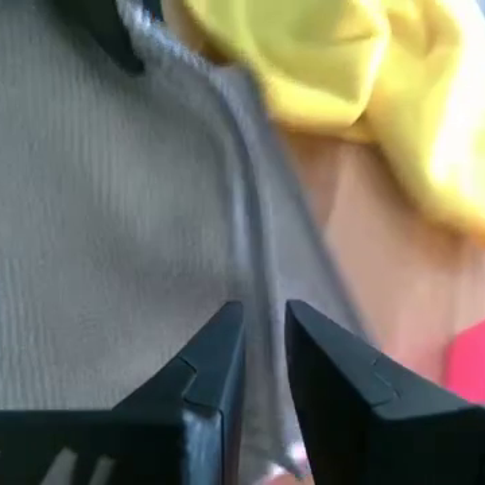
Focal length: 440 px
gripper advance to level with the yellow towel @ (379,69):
5.3 inches
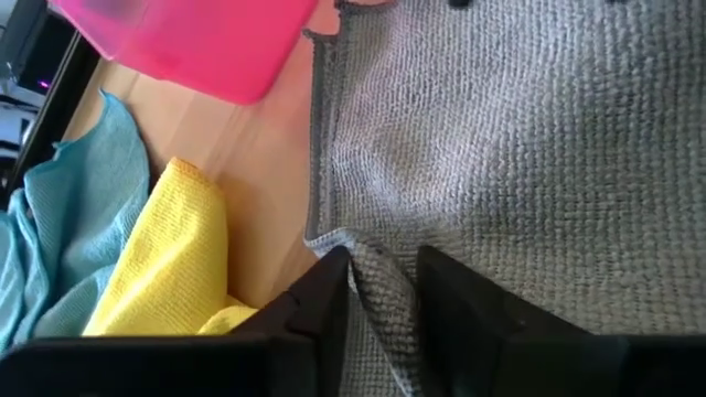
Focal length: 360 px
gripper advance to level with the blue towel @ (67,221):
5.7 inches
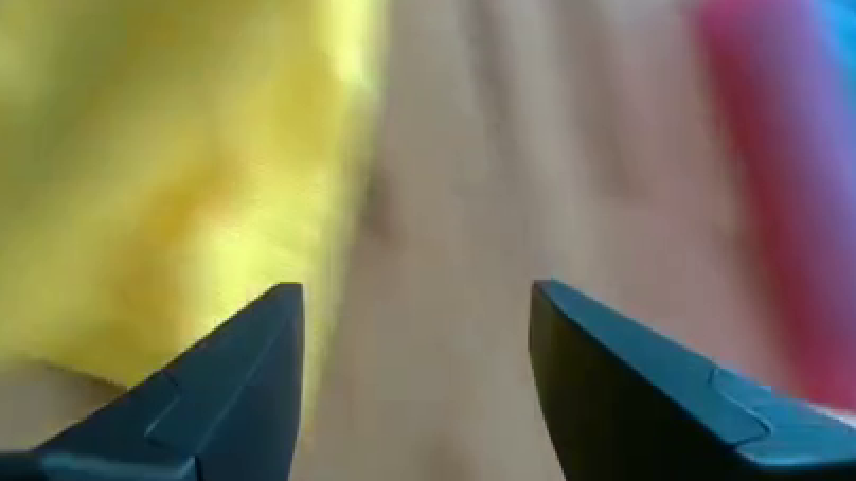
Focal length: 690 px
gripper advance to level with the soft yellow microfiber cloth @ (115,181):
5.1 inches
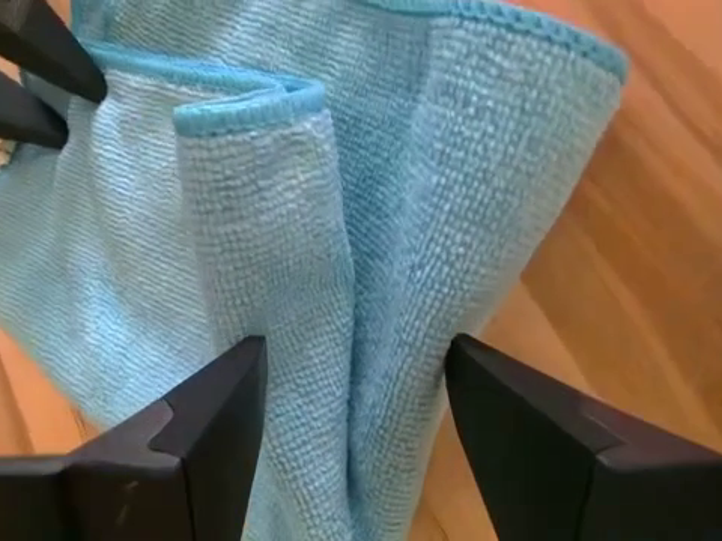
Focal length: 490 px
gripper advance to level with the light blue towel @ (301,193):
0.5 inches
